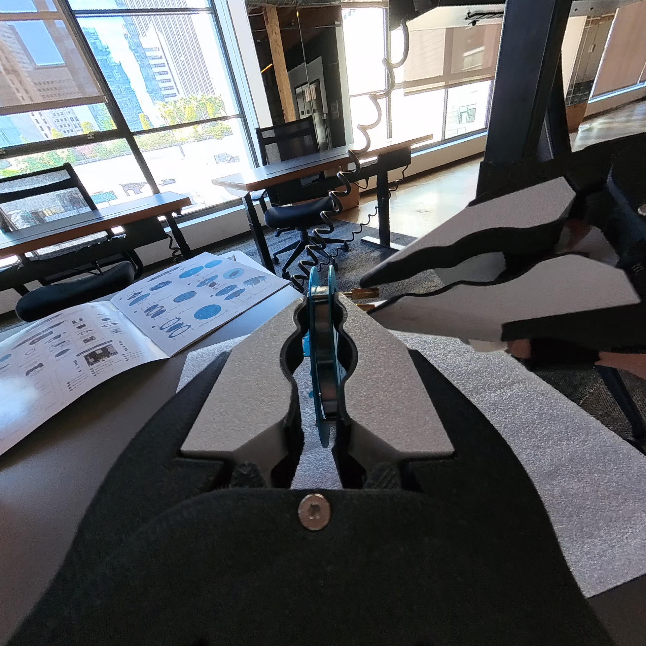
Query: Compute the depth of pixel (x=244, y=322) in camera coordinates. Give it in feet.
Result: 1.2 ft
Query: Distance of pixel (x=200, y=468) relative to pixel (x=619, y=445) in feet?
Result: 0.8 ft
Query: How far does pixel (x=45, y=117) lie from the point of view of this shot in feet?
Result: 7.4 ft
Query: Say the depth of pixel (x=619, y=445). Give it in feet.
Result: 0.5 ft
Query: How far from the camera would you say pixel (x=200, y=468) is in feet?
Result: 0.2 ft
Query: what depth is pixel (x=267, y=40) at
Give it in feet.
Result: 9.0 ft
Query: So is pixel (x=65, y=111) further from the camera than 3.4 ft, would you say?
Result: yes
